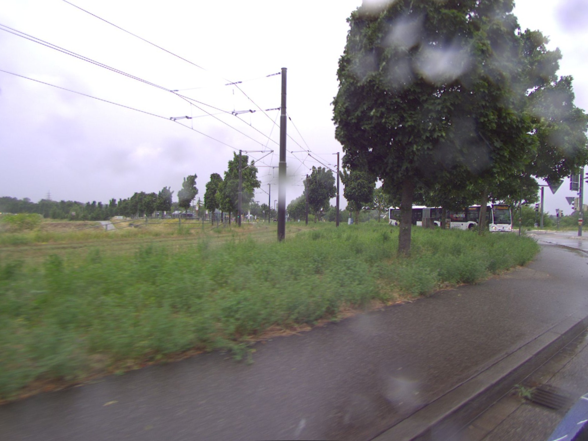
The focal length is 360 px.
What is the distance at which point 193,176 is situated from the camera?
2878 inches

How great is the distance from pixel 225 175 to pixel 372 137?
110 ft

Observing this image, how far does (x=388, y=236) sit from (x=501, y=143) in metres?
6.99

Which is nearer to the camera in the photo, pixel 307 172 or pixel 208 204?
pixel 307 172

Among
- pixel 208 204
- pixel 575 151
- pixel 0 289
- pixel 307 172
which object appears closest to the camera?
pixel 0 289

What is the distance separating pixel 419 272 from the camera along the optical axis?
21.5ft

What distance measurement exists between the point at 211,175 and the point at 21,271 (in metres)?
54.4

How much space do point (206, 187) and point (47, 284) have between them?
55413 mm

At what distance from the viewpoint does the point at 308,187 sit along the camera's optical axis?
5703cm

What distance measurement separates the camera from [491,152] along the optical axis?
800 centimetres

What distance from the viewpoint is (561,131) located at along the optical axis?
14530 mm

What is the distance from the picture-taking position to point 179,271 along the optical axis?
21.7ft

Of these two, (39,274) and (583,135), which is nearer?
(39,274)

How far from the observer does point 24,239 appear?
1349 cm

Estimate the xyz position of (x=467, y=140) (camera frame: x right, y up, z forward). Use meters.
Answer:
(3.75, 1.66, 7.80)

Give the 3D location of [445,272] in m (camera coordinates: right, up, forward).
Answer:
(2.72, -0.89, 6.53)

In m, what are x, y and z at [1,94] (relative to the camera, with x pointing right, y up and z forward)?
(-3.05, 1.26, 3.84)

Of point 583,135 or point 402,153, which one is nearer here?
point 402,153

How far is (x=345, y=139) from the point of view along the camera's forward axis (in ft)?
29.6

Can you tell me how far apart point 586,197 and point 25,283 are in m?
41.6

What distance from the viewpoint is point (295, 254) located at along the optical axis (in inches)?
335

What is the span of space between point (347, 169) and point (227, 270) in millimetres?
4997

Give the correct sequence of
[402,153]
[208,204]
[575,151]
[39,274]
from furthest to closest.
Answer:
1. [208,204]
2. [575,151]
3. [402,153]
4. [39,274]
